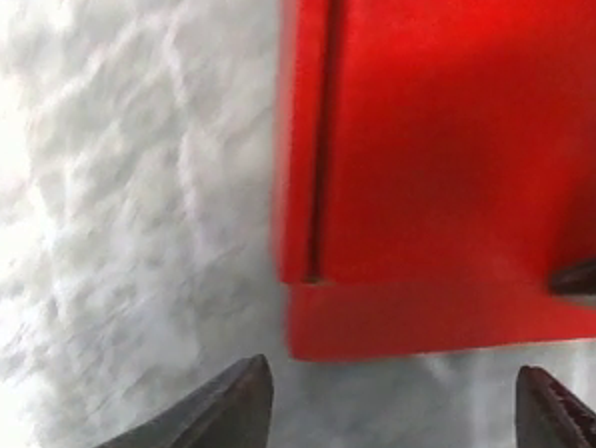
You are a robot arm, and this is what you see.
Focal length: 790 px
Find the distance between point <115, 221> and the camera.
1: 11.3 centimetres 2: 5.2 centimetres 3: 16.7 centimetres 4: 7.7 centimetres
3

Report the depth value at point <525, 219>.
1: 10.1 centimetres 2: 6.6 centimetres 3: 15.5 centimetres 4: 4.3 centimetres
3

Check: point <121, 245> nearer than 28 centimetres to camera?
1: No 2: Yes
2

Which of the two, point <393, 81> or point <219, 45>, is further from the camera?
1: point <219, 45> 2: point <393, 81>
1

